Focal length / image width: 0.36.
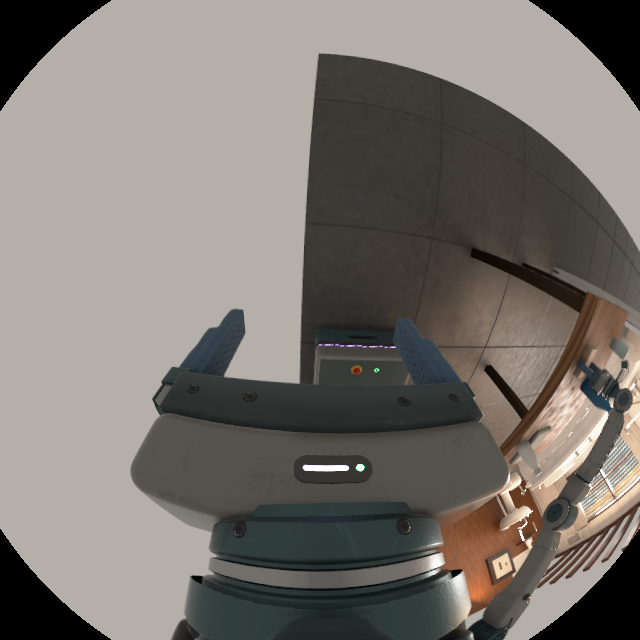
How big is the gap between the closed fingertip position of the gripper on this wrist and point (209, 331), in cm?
7.6

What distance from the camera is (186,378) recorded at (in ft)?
0.234

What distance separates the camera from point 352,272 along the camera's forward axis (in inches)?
40.86

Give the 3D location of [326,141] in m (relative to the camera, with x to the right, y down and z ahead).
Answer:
(0.027, -0.754, 0.769)

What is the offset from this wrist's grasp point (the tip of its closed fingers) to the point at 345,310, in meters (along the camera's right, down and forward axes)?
(0.124, -0.051, 0.960)

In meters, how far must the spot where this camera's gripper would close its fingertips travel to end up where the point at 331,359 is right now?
0.791

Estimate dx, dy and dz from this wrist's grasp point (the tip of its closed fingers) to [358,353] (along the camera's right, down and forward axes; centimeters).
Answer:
(16.2, 13.7, 79.1)

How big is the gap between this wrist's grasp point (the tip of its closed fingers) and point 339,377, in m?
0.859

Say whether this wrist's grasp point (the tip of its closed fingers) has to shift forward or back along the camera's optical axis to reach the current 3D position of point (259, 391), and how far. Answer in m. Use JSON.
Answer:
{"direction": "back", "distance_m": 0.093}

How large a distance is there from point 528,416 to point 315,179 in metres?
1.246

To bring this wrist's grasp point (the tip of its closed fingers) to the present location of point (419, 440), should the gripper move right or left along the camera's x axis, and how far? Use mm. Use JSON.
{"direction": "right", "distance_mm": 27}

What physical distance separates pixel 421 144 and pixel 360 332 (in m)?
0.963

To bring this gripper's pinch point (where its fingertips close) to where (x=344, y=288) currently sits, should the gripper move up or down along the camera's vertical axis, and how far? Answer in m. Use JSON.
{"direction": "up", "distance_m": 0.152}

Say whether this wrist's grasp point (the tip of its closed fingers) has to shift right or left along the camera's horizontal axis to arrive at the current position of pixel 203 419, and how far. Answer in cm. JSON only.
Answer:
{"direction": "left", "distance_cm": 3.6}

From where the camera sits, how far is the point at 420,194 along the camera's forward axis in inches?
34.12

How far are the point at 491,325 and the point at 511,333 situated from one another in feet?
0.829

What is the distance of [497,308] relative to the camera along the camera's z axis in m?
1.123

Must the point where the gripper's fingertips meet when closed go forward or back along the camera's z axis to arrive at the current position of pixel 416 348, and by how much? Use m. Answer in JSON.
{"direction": "back", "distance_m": 0.036}

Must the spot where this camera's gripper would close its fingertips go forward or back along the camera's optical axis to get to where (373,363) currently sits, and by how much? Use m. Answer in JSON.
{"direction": "forward", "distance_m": 0.787}

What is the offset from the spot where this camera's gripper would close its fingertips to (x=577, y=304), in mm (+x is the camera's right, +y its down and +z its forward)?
(788, -52, 218)
